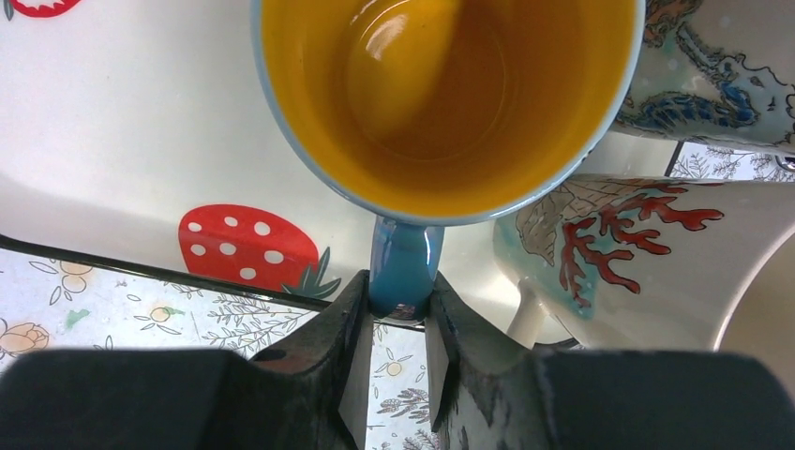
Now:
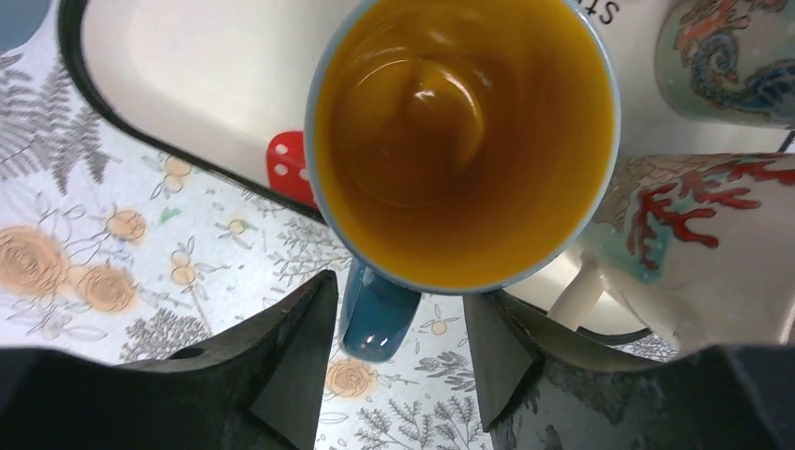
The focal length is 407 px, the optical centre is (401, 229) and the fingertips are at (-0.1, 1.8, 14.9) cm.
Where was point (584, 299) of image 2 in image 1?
[532, 325]
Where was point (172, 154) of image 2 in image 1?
[65, 258]
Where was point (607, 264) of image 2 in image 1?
[544, 294]
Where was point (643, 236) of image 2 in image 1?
[573, 273]
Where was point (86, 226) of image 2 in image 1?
out of view
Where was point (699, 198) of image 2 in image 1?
[617, 237]
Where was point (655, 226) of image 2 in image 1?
[582, 264]
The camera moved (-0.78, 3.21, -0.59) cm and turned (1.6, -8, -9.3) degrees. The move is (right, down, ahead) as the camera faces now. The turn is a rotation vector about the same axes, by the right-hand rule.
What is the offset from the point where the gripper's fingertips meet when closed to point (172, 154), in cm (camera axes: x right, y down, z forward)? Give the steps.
Same point in image 1: (65, 258)
Lens distortion: small
Without the rotation = (65, 258) rotated by (-1.6, 8, 9.3) degrees = (150, 221)
Shift in y = 221 - 154 = 67 px
Pixels from centre = 221 - 229 = -8 px
Depth = (focal length * move down - pixels from centre * move ahead) / shift = (407 * 3.21 - (-8) * (-0.59)) / 67 = (1306.47 - 4.72) / 67 = 1301.75 / 67 = 19.4 cm
Right of the camera ≈ -11.1 cm
Down from the camera ≈ -3.7 cm
Offset = (right, down, depth) - fingertips = (-11.1, -3.7, 19.4) - (-0.1, 1.8, 14.9) = (-11.0, -5.5, 4.5) cm
Between the fingers? no
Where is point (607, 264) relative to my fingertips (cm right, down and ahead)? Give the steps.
Same point in image 1: (544, 294)
Lens distortion: small
Without the rotation = (544, 294) rotated by (-1.6, 8, 9.3) degrees = (598, 339)
Shift in y = 339 - 264 = 75 px
Pixels from centre = 339 - 229 = 110 px
Depth = (focal length * move down - pixels from centre * move ahead) / shift = (407 * 3.21 - 110 * (-0.59)) / 75 = (1306.47 - (-64.9)) / 75 = 1371.37 / 75 = 18.3 cm
Right of the camera = (x - centre x) * depth / focal length = (607 - 401) * 18.3 / 407 = 9.3 cm
Down from the camera = (y - centre y) * depth / focal length = (264 - 229) * 18.3 / 407 = 1.6 cm
Offset = (right, down, depth) - fingertips = (9.3, 1.6, 18.3) - (-0.1, 1.8, 14.9) = (9.4, -0.2, 3.4) cm
Between the fingers? no
